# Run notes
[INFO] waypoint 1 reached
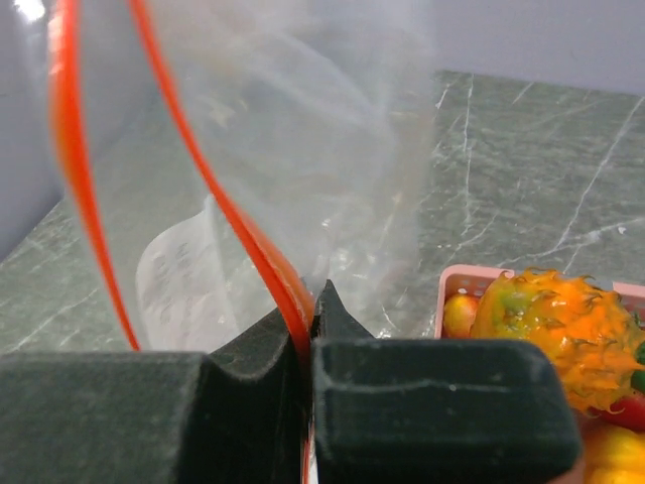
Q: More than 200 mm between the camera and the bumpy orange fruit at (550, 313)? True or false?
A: True
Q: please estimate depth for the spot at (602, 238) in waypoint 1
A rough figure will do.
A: Approx. 454 mm
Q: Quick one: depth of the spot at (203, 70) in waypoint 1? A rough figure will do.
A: Approx. 535 mm
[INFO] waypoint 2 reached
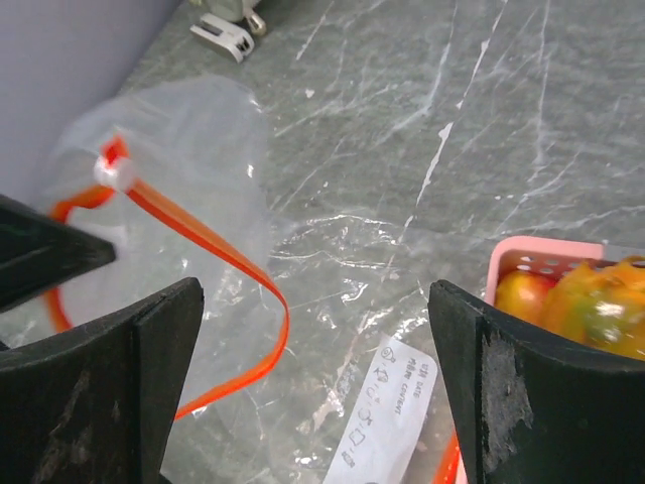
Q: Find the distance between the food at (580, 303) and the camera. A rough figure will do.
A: Approx. 185 mm
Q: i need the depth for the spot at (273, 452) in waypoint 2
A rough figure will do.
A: Approx. 341 mm
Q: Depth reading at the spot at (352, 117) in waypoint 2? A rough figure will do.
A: Approx. 454 mm
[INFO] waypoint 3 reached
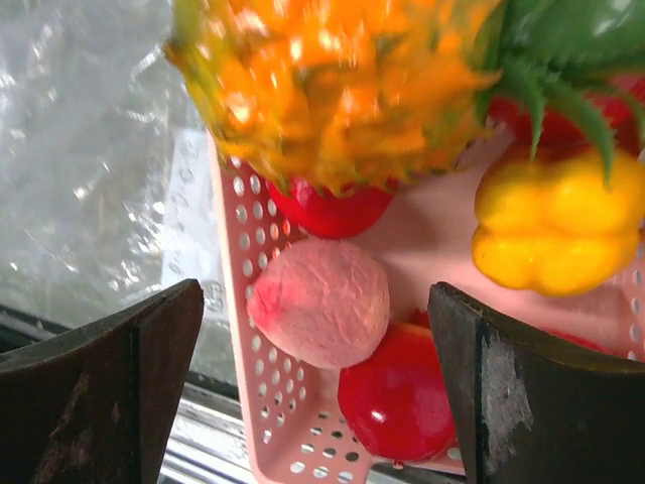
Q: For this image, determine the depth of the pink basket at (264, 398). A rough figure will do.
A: Approx. 230 mm
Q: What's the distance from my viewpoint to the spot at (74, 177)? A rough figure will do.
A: Approx. 344 mm
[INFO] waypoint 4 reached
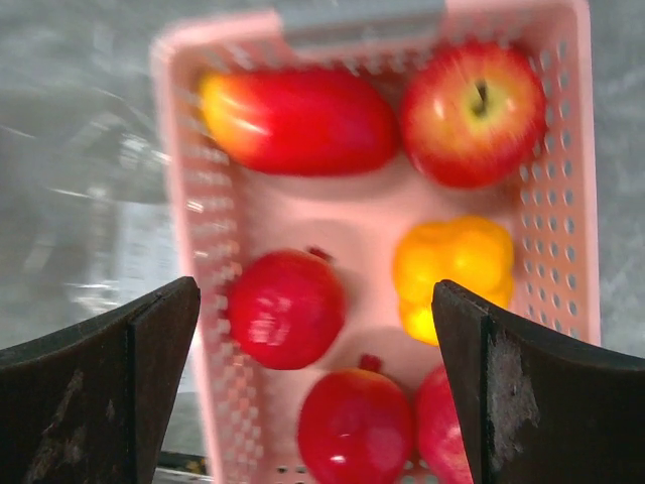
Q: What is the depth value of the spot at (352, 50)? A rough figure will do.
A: Approx. 216 mm
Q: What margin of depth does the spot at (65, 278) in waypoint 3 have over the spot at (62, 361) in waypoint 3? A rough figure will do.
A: Approx. 301 mm
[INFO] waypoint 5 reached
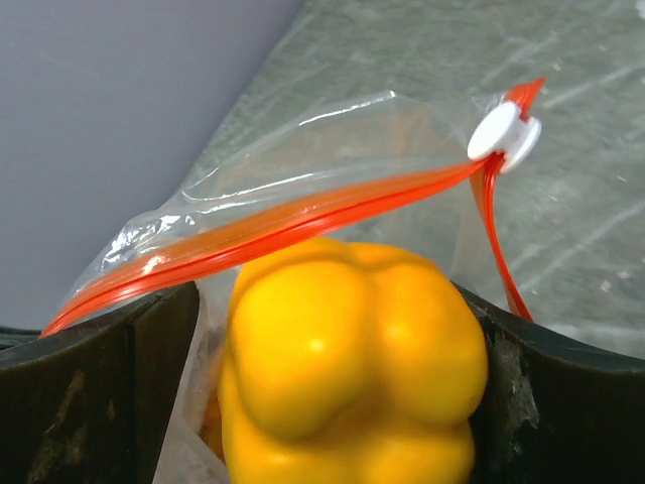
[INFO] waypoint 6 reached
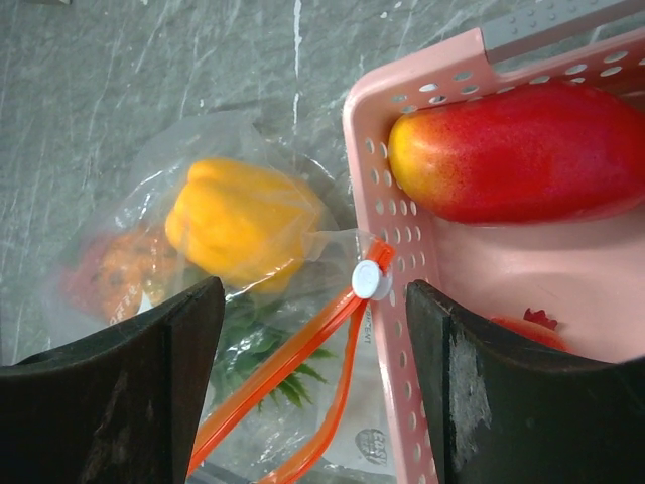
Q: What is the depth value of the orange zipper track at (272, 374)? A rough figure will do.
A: Approx. 163 mm
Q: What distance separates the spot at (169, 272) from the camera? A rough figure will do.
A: Approx. 227 mm
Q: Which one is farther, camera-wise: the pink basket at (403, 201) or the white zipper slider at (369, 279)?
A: The pink basket
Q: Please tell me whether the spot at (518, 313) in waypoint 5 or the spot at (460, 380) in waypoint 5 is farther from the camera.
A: The spot at (518, 313) in waypoint 5
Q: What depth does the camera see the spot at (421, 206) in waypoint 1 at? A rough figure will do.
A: Approx. 515 mm
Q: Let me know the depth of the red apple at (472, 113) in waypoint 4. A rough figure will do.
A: Approx. 200 mm
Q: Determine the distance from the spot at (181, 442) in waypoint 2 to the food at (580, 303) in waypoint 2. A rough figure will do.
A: Approx. 354 mm
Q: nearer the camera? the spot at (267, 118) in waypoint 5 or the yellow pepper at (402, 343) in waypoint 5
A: The yellow pepper at (402, 343) in waypoint 5
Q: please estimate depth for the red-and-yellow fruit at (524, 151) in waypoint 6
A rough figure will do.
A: Approx. 165 mm
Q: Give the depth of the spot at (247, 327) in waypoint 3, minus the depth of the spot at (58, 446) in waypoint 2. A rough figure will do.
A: 145 mm
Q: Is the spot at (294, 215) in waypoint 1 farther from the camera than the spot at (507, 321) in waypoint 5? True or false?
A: True
